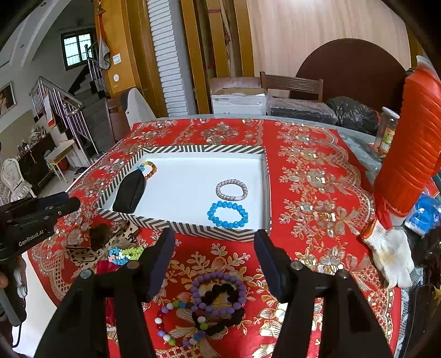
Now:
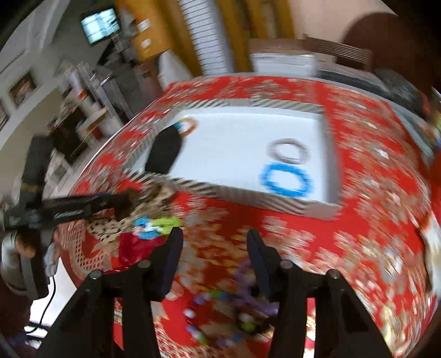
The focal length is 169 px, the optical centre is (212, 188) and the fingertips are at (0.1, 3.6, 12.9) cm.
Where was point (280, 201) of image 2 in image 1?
[222, 232]
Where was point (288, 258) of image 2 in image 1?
[231, 274]
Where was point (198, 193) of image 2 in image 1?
[158, 228]
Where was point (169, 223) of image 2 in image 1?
[136, 252]
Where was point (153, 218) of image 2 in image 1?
[123, 249]
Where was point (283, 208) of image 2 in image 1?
[225, 237]
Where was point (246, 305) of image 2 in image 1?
[202, 311]
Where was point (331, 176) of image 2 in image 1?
[265, 209]
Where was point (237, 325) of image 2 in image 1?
[196, 327]
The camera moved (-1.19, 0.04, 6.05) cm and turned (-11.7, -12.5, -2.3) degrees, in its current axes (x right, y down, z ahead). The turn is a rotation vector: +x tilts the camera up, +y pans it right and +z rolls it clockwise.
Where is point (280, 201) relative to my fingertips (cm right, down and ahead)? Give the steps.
In image 1: (222, 232)
Lens distortion: too large to triangulate
Depth by eye ≈ 16.7 cm
Right of the camera ≈ 7.1 cm
Down from the camera ≈ 1.4 cm
From the fingertips = (right, down, depth) - fingertips = (7.1, 1.4, 16.7) - (0.1, 3.6, 12.9) = (7.0, -2.2, 3.8) cm
If I closed now, would that point be between the fingertips? no
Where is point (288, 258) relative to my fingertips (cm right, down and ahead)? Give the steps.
In image 1: (231, 274)
Lens distortion: too large to triangulate
Depth by eye ≈ 15.5 cm
Right of the camera ≈ 8.0 cm
Down from the camera ≈ 7.4 cm
From the fingertips = (right, down, depth) - fingertips = (8.0, 7.4, 15.5) - (0.1, 3.6, 12.9) = (7.9, 3.8, 2.6) cm
If I closed now, would that point be between the fingertips? no
